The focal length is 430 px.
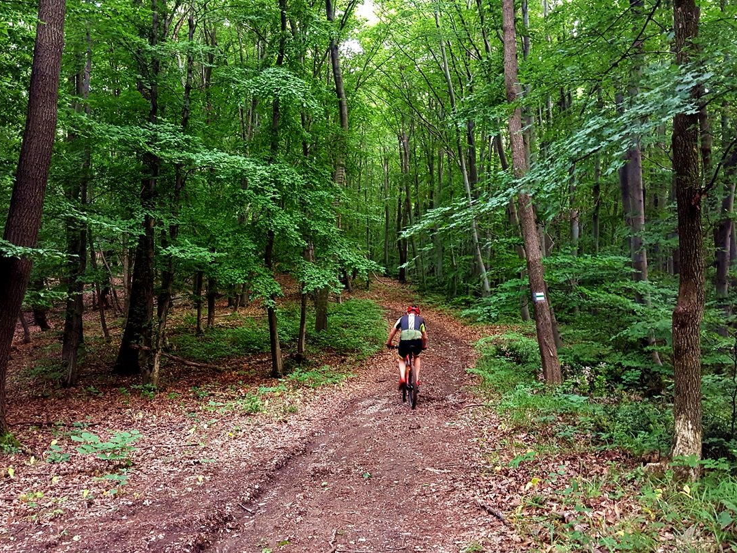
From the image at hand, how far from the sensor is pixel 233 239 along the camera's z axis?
11.0 meters

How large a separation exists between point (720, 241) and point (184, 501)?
13.0 m

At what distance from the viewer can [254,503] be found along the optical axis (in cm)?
489

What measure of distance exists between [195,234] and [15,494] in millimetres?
7625

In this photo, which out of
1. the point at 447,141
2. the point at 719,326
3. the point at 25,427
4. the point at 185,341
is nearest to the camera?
the point at 25,427

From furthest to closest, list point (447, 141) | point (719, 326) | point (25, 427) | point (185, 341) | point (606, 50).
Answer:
1. point (447, 141)
2. point (185, 341)
3. point (719, 326)
4. point (25, 427)
5. point (606, 50)

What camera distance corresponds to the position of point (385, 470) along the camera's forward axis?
5697mm

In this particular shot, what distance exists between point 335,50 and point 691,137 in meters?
13.7

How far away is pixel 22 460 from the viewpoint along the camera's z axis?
5.65m

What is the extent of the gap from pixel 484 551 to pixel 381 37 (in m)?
22.1

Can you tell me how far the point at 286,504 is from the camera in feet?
15.9

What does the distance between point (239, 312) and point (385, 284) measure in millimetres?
14618

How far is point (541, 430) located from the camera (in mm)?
6351

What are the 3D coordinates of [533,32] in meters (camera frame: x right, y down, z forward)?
(4.10, -6.19, 11.43)

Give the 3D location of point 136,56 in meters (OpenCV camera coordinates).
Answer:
(-5.63, -5.32, 9.87)

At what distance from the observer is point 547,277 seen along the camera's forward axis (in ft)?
32.8

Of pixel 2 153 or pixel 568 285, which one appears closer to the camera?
pixel 2 153

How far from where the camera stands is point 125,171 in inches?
404

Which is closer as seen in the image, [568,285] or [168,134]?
[168,134]

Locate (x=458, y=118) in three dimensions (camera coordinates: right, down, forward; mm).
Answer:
(2114, -3833, 10736)

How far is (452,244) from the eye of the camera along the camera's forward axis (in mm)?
23096

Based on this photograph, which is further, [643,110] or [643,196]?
[643,196]

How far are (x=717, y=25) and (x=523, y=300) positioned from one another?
302 inches
